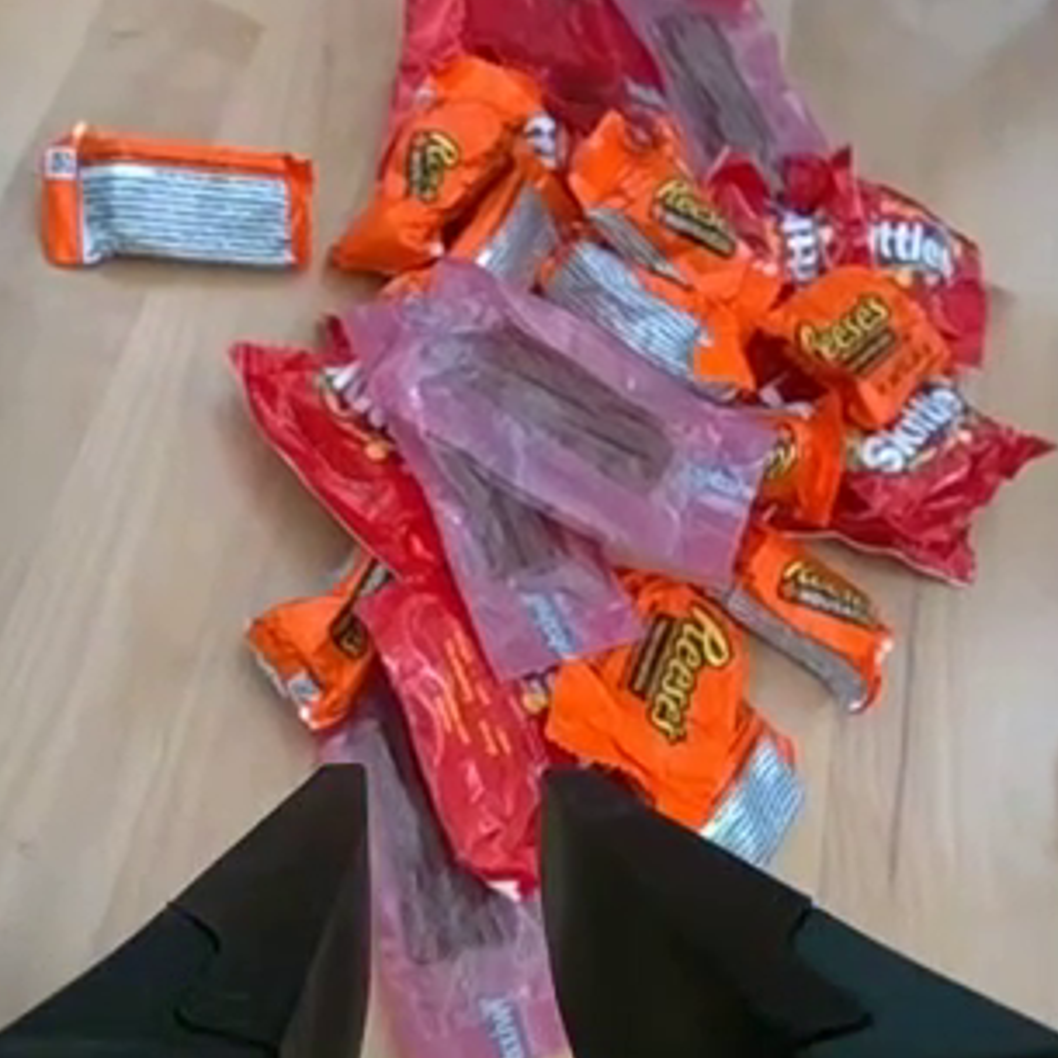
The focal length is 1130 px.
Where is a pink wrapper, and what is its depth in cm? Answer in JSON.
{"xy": [518, 386], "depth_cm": 31.1}
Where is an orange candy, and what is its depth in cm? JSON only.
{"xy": [858, 334], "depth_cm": 36.1}
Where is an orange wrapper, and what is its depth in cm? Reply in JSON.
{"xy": [164, 199], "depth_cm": 31.4}
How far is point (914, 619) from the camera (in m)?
0.36
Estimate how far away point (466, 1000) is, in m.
0.27
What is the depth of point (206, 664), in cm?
29.0
